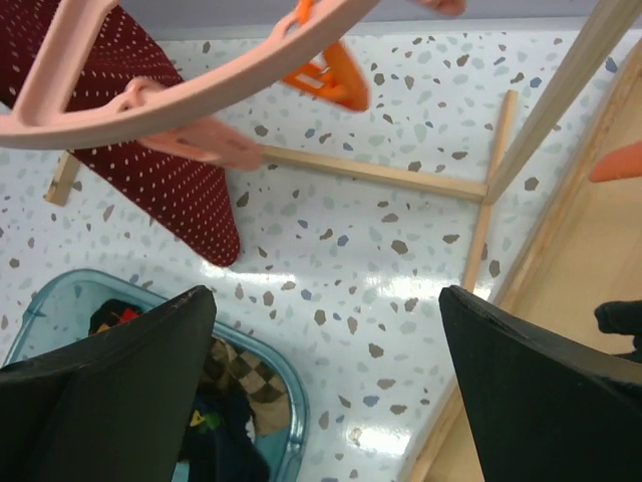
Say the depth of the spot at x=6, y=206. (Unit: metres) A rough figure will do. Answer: About 0.61 metres
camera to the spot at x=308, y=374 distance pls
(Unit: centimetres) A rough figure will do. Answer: About 48 centimetres
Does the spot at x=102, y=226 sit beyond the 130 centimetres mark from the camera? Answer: No
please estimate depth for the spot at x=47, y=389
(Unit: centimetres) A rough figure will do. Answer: About 6 centimetres
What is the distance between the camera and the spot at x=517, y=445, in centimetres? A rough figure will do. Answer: About 9 centimetres
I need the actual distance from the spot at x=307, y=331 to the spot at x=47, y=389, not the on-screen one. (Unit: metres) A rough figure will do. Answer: About 0.43 metres
